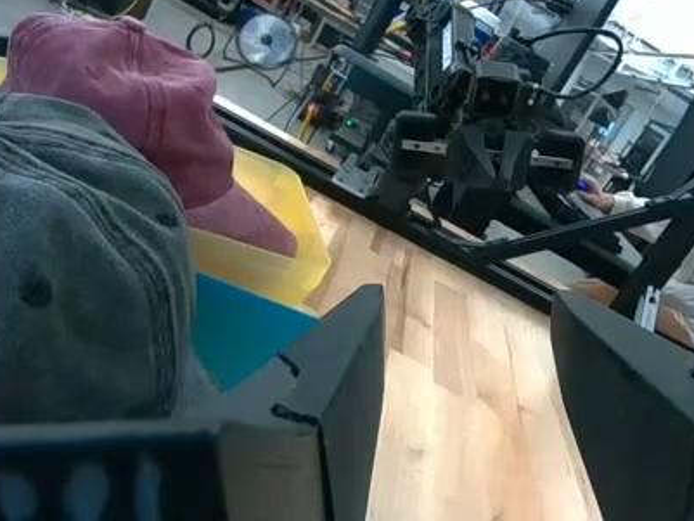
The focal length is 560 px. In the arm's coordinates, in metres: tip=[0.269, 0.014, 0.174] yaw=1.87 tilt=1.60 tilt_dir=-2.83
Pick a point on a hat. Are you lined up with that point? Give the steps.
Hat: pixel (57, 51)
Spot straight below the gripper: below the picture
Offset right in the picture ≈ -0.197 m
Offset up in the picture ≈ 0.202 m
Picture right, in the arm's axes = (cos(yaw), sin(yaw)) = (cos(1.87), sin(1.87)) = (-0.295, 0.956)
Picture up, in the arm's axes = (-sin(yaw), cos(yaw)) = (-0.956, -0.295)
Move = offset right × picture right + offset up × picture up = -0.197 × (-0.295, 0.956) + 0.202 × (-0.956, -0.295) = (-0.135, -0.248) m
Goal = tip + move = (0.269, 0.014) + (-0.135, -0.248) = (0.134, -0.234) m
Length of the move = √((-0.135)² + (-0.248)²) = 0.282 m
Lined up (within 0.02 m)? 0.282 ≥ 0.02, so no
